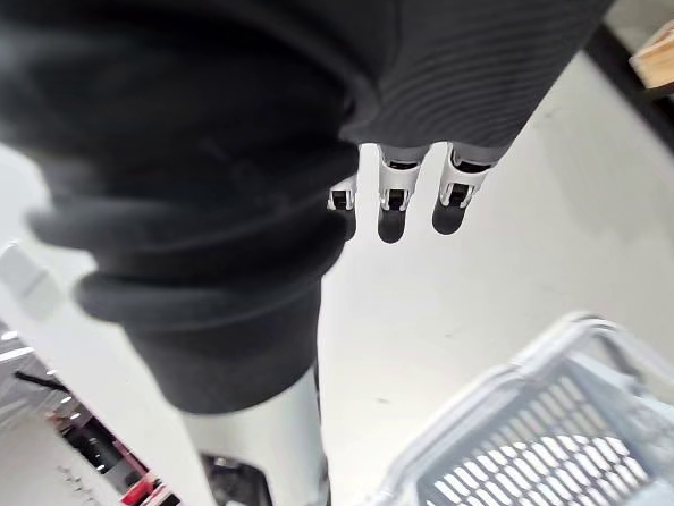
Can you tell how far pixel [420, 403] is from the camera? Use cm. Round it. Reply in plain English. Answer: 59 cm or so.
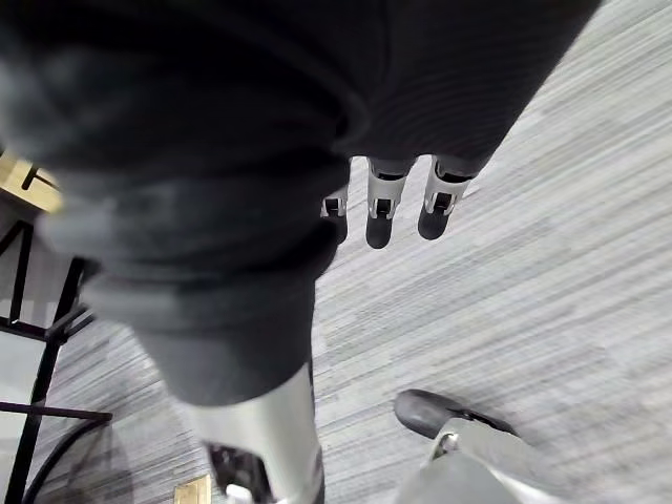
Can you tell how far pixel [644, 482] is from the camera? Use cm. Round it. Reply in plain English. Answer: 43 cm or so.
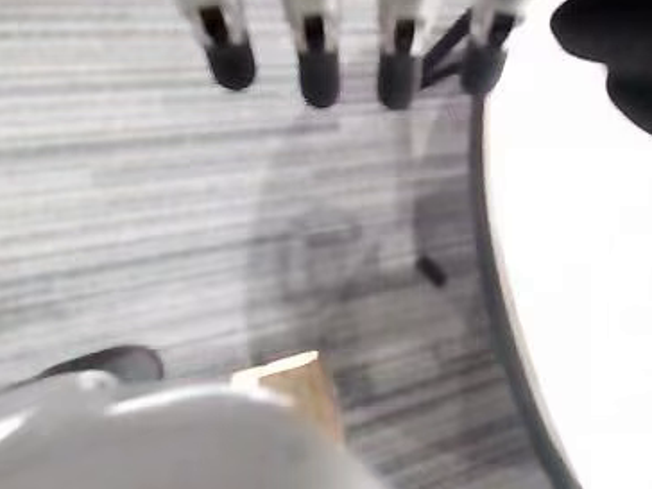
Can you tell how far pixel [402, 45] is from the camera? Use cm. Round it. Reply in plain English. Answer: 15 cm or so.
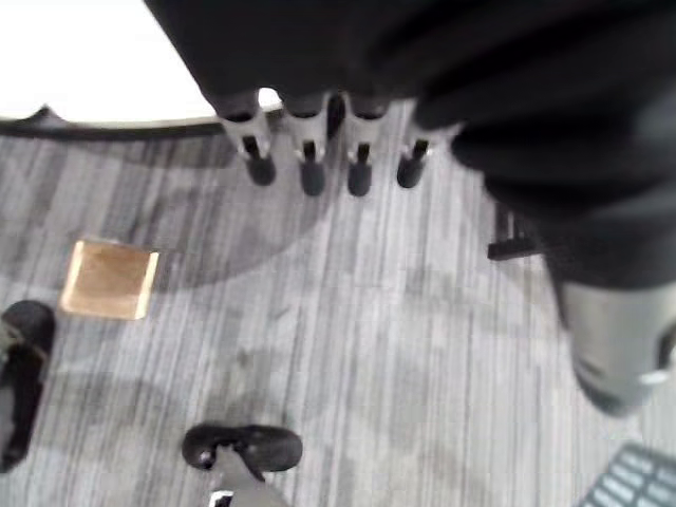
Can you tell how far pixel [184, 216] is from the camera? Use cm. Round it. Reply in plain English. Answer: 57 cm or so.
